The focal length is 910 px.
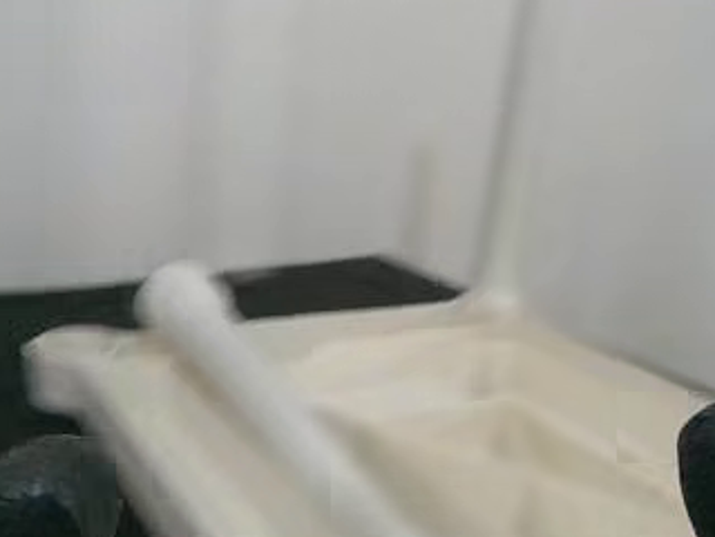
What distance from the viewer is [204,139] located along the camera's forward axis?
31.29 inches

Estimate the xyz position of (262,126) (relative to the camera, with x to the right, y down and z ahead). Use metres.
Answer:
(-0.084, -0.123, 0.814)

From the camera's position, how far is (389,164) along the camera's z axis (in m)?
0.880

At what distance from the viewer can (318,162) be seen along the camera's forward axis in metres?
0.848

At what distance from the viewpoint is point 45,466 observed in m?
0.085

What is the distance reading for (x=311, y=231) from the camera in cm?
86.5

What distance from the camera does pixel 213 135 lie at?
79.6 centimetres

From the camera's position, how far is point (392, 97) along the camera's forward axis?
860 millimetres

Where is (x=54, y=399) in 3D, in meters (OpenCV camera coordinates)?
(-0.149, 0.064, 0.442)

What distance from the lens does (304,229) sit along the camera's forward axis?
861mm

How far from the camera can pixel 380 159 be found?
2.870 feet

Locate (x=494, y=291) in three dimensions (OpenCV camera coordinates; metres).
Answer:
(0.097, 0.017, 0.647)
